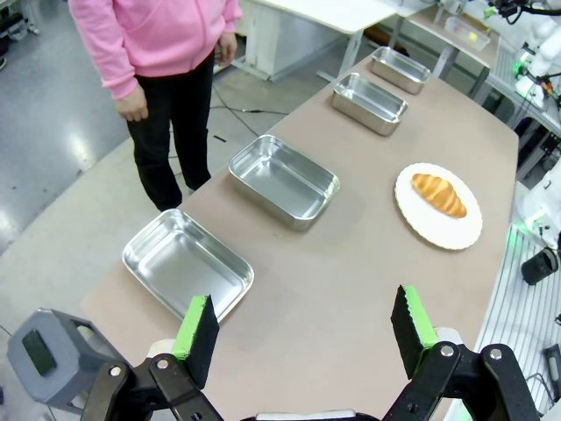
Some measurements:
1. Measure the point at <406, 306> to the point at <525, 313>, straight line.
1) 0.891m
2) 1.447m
1)
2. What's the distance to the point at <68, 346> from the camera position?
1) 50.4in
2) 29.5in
2)
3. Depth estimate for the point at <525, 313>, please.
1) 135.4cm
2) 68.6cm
2)
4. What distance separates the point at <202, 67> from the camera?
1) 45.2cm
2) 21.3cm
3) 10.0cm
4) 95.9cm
4)
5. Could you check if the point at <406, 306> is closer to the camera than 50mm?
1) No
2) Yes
1)
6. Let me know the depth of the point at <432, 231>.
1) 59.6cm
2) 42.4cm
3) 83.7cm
1)
